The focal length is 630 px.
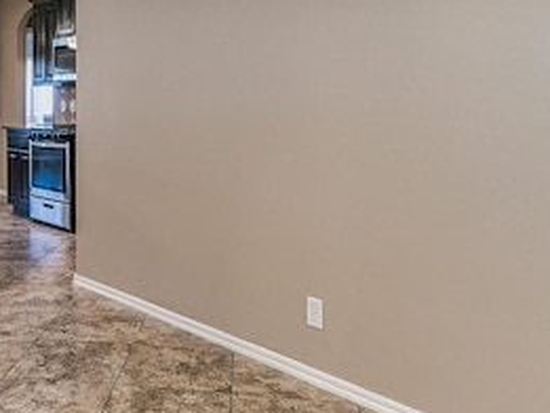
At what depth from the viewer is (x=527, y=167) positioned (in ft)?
7.27

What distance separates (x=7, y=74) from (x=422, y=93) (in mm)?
6670

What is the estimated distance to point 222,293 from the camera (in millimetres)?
3265

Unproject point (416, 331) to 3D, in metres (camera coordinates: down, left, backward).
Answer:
(0.43, -0.49, -2.58)

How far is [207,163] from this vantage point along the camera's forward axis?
322 centimetres

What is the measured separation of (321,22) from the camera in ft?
8.62

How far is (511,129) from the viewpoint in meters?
2.23

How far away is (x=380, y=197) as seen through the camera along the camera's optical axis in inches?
101

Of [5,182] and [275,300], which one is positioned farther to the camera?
[5,182]

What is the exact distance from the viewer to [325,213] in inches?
109

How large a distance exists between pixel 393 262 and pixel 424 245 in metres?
0.16

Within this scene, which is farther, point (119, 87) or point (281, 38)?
point (119, 87)

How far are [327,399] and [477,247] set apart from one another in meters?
0.90

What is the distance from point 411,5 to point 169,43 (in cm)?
143

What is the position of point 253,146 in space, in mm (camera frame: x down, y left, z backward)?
(-292, 109, -2980)

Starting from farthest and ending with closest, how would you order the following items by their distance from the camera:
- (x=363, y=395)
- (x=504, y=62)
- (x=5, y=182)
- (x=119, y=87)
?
(x=5, y=182) → (x=119, y=87) → (x=363, y=395) → (x=504, y=62)

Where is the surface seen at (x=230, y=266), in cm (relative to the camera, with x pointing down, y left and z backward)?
(28, 24, -320)

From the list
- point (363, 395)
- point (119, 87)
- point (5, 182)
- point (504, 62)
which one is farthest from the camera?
point (5, 182)

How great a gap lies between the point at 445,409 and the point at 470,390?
0.13 metres

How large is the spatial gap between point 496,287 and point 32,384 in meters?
1.86

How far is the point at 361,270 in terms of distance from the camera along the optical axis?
269cm

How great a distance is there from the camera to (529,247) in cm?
226

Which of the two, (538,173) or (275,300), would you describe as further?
(275,300)
